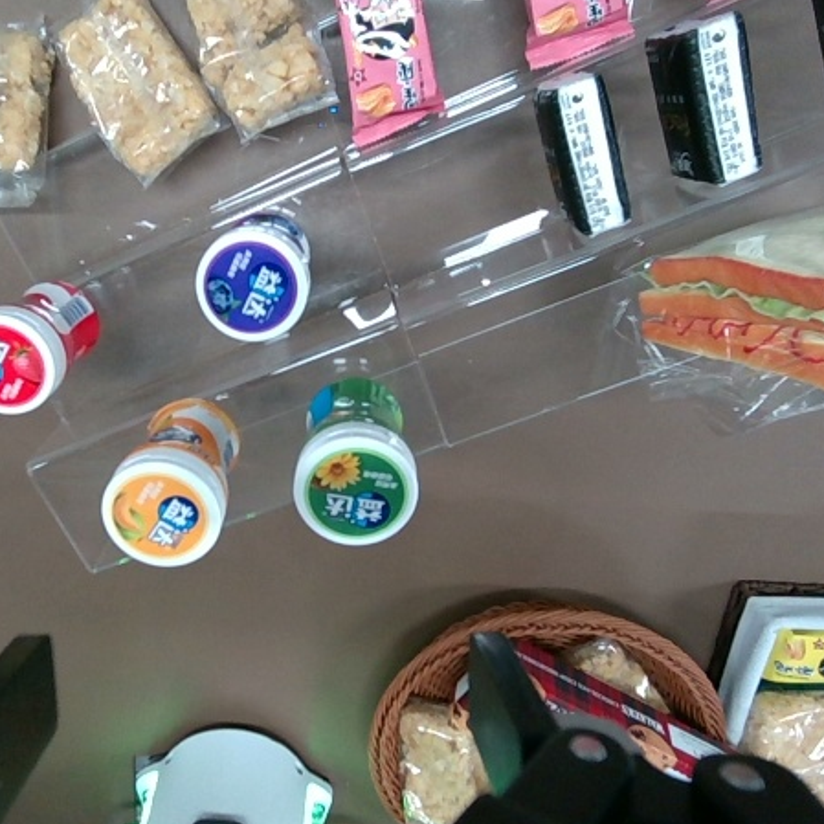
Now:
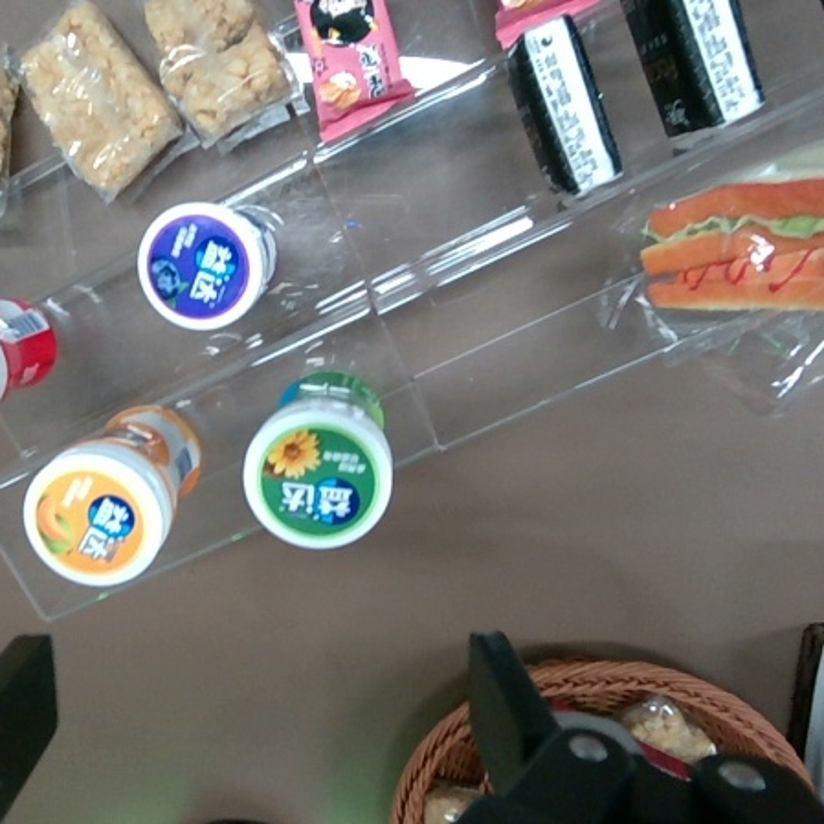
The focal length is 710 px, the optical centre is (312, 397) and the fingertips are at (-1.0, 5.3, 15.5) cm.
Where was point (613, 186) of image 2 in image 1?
[621, 231]
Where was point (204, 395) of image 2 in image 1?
[241, 388]
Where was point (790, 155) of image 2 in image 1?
[777, 231]
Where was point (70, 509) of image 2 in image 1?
[143, 505]
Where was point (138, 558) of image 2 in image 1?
[199, 547]
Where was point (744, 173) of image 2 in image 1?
[737, 244]
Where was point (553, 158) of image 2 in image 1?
[571, 201]
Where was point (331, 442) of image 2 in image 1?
[371, 463]
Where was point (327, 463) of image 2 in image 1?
[366, 479]
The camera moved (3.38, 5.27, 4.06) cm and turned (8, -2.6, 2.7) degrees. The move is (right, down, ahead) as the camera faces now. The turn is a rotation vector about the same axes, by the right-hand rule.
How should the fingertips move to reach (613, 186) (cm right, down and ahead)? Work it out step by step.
Match in image 1: (621, 231)
Lens distortion: small
Without the rotation = (621, 231) rotated by (-8, 2.6, -2.7) degrees = (646, 316)
Disparity in y = 316 - 186 = 130 px
Pixels from centre = 316 - 397 = -81 px
Depth = (focal length · move down - pixels from centre · move ahead) / disparity = (710 · 5.27 - (-81) · 4.06) / 130 = (3741.7 - (-328.86)) / 130 = 4070.56 / 130 = 31.3 cm
Right of the camera ≈ 13.4 cm
Down from the camera ≈ -9.4 cm
From the fingertips = (right, down, depth) - fingertips = (13.4, -9.4, 31.3) - (-1.0, 5.3, 15.5) = (14.4, -14.7, 15.8) cm
Is that point where the fingertips would close? no
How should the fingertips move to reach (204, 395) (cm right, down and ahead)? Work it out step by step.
Match in image 1: (241, 388)
Lens distortion: small
Without the rotation = (241, 388) rotated by (-8, 2.6, -2.7) degrees = (275, 490)
Disparity in y = 490 - 395 = 95 px
Pixels from centre = 490 - 397 = 93 px
Depth = (focal length · move down - pixels from centre · move ahead) / disparity = (710 · 5.27 - 93 · 4.06) / 95 = (3741.7 - 377.58) / 95 = 3364.12 / 95 = 35.4 cm
Right of the camera = (x - centre x) · depth / focal length = (204 - 312) · 35.4 / 710 = -5.4 cm
Down from the camera = (y - centre y) · depth / focal length = (395 - 397) · 35.4 / 710 = -0.1 cm
From the fingertips = (right, down, depth) - fingertips = (-5.4, -0.1, 35.4) - (-1.0, 5.3, 15.5) = (-4.4, -5.4, 19.9) cm
Is that point where the fingertips would close? no
